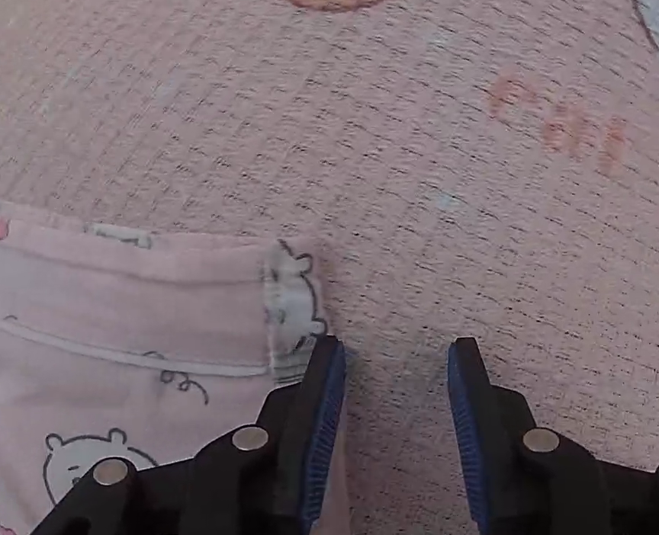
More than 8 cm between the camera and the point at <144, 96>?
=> Yes
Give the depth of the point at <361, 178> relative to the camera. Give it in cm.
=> Around 10.4 cm
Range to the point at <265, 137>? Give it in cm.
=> Around 10.8 cm
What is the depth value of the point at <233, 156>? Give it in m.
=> Around 0.110 m
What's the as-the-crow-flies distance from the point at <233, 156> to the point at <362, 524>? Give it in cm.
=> Around 9.4 cm
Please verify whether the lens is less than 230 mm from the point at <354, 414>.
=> Yes
